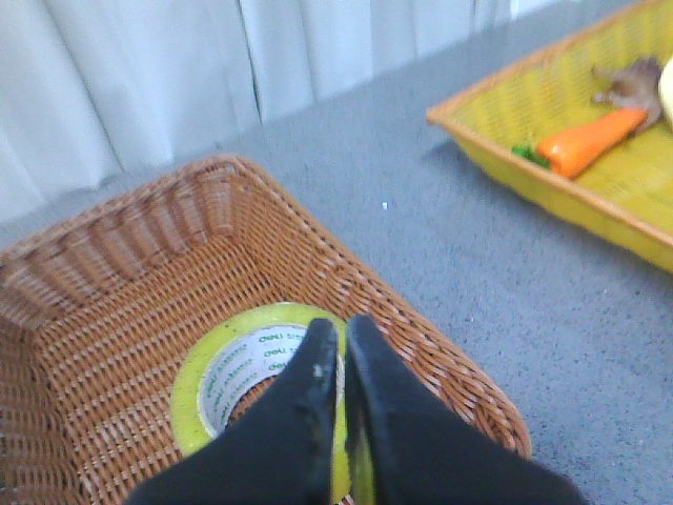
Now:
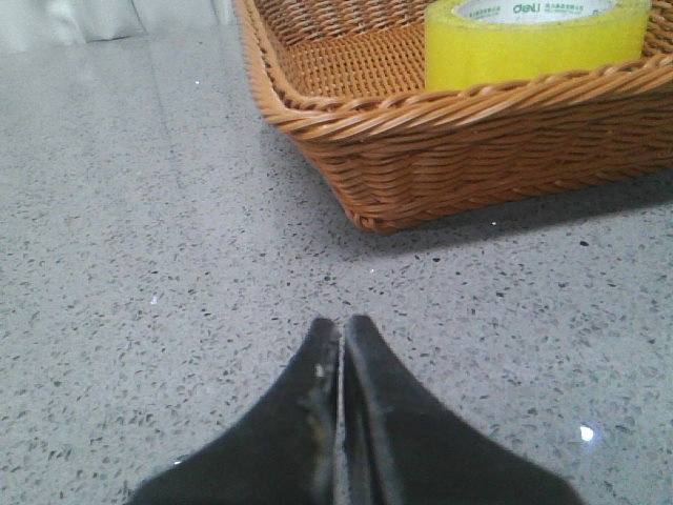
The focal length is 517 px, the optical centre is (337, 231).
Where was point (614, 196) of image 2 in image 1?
out of view
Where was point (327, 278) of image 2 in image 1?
out of view
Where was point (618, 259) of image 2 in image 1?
out of view
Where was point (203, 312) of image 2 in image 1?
out of view
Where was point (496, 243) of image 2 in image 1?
out of view
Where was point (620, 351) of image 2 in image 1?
out of view
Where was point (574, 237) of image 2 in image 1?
out of view
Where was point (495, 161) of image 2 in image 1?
out of view
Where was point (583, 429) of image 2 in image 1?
out of view
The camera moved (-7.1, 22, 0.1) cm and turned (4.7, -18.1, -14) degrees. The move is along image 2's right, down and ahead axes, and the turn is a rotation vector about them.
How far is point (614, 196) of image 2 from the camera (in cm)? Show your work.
In image 1: out of view, so can't triangulate
Estimated depth ~ 23.4 cm
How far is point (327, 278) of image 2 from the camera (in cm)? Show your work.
In image 1: out of view, so can't triangulate
Estimated depth ~ 20.7 cm
